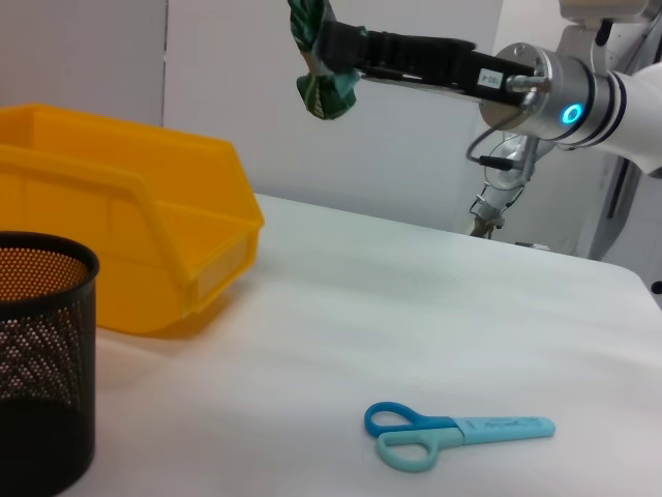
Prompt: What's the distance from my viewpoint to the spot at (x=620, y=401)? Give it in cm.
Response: The depth is 44.4 centimetres.

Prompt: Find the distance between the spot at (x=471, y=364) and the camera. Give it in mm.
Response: Maybe 462 millimetres.

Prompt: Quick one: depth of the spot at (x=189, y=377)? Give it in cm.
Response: Around 40.1 centimetres.

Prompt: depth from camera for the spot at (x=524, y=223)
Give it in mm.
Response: I'd estimate 2297 millimetres.

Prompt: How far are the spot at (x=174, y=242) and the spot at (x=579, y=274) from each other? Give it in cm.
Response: Around 46.3 centimetres, point to point.

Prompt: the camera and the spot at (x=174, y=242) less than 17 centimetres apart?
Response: nope

